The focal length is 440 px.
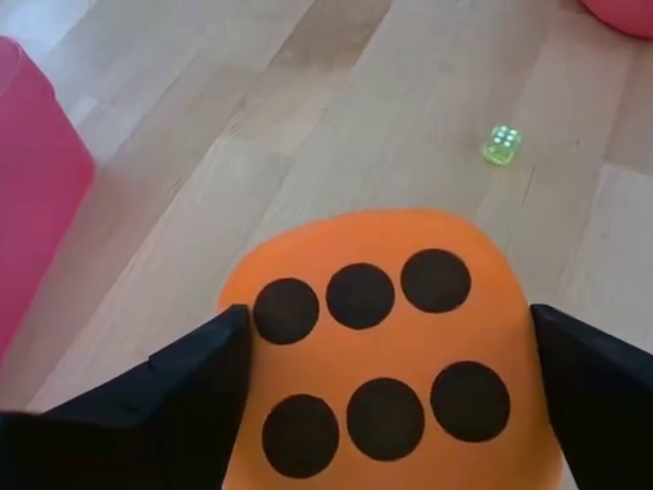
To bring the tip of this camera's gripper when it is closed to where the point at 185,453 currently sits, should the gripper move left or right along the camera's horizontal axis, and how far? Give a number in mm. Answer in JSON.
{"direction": "left", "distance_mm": 36}

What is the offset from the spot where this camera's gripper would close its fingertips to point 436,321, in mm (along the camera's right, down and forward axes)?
(12, -2, -6)

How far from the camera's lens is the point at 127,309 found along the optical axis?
204 millimetres

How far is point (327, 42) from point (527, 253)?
0.545 feet

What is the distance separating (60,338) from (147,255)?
5.2 cm

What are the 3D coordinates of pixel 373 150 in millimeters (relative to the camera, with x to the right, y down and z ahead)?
(25, -50, 231)

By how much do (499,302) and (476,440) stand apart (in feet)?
0.10

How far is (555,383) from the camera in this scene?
8.7 cm

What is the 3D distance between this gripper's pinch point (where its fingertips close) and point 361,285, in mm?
11

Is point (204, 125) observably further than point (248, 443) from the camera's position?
Yes

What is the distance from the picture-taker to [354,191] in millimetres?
222

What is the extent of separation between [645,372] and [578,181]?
0.17m

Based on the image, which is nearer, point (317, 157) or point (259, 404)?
point (259, 404)

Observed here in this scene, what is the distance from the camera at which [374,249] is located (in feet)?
0.37

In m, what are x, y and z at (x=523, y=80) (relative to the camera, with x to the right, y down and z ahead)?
(0.110, -0.092, 0.243)

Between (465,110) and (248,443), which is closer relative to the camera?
(248,443)

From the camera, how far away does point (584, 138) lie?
0.742 ft

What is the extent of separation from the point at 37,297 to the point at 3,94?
0.09m

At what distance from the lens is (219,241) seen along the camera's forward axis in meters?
0.21

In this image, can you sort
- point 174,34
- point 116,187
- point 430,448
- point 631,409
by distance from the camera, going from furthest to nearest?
point 174,34 → point 116,187 → point 430,448 → point 631,409

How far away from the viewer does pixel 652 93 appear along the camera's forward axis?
0.23 meters

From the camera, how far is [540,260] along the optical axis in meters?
0.20

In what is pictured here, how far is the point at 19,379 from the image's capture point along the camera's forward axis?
19.4 centimetres

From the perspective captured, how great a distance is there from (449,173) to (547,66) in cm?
9.4

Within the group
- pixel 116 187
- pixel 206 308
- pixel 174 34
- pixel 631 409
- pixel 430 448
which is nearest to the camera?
pixel 631 409

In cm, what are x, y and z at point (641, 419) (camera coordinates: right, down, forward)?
(4.8, 2.7, 6.5)

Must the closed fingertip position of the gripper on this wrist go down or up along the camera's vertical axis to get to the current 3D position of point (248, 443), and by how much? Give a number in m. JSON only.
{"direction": "down", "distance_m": 0.024}
